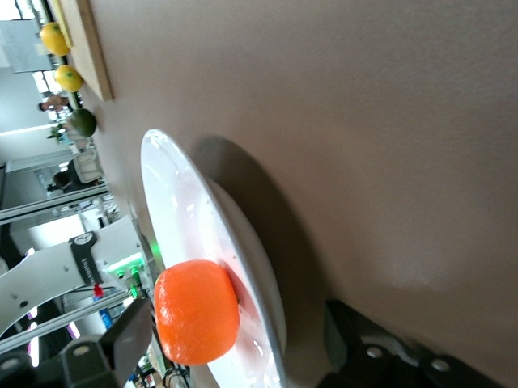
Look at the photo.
The sideways direction that takes the gripper toward the plate near (198, 222) is left.
The vertical direction in the picture that takes the orange near (197, 310) to the plate near (198, 222) is up.
The sideways direction that takes the gripper toward the orange near (197, 310) is left.
